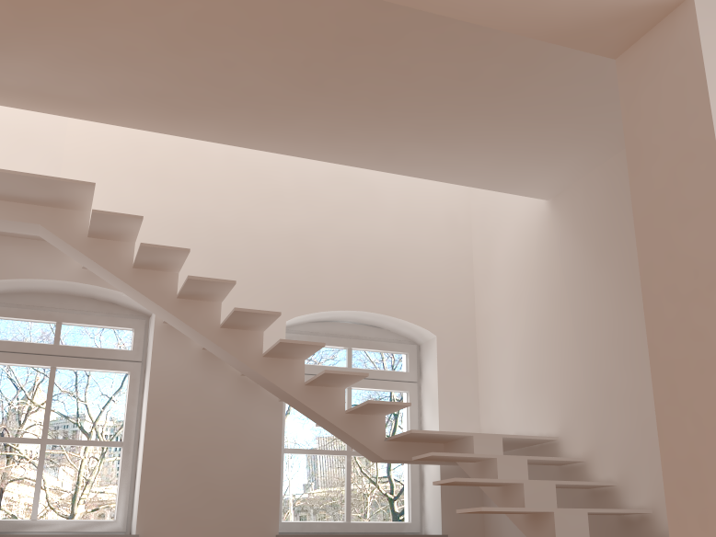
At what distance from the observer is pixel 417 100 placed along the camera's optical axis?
15.7ft

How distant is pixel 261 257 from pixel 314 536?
216cm

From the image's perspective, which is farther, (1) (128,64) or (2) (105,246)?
(2) (105,246)

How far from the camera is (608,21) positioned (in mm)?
3396

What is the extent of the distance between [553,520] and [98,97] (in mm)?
3529

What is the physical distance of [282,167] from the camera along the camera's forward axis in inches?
268

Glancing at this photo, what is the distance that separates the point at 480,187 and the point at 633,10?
2645 mm

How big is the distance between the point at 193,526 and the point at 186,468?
40 centimetres

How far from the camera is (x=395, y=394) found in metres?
8.82

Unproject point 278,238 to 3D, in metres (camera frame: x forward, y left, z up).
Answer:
(6.60, 0.64, 0.24)

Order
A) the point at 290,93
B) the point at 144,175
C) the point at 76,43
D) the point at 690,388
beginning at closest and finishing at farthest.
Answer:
the point at 690,388
the point at 76,43
the point at 290,93
the point at 144,175

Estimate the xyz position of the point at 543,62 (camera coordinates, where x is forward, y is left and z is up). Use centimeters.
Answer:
(440, -101, 112)

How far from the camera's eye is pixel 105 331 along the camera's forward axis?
7973mm

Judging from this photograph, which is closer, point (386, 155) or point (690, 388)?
point (690, 388)

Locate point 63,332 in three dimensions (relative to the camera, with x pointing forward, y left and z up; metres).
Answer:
(7.83, 2.79, -0.61)

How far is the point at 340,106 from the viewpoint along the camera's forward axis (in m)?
4.85

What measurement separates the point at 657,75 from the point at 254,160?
3976 mm

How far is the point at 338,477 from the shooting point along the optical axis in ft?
27.3

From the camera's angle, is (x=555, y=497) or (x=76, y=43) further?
(x=555, y=497)

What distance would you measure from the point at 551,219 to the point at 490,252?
0.94m

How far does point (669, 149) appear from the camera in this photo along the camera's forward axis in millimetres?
3241

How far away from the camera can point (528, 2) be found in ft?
10.8

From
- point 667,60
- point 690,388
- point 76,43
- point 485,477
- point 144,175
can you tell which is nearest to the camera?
point 690,388
